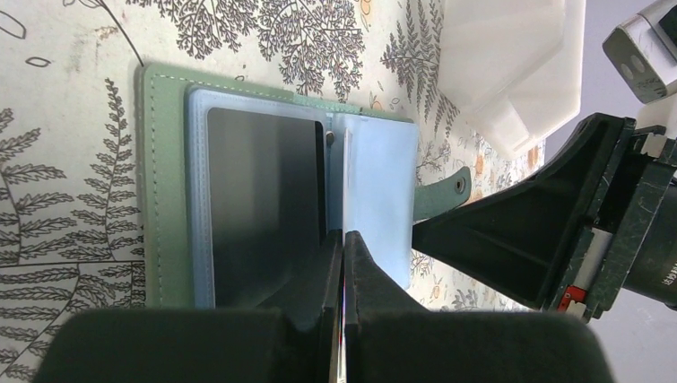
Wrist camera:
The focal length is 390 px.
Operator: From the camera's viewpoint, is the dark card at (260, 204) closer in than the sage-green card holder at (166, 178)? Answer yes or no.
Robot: No
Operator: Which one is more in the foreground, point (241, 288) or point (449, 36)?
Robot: point (241, 288)
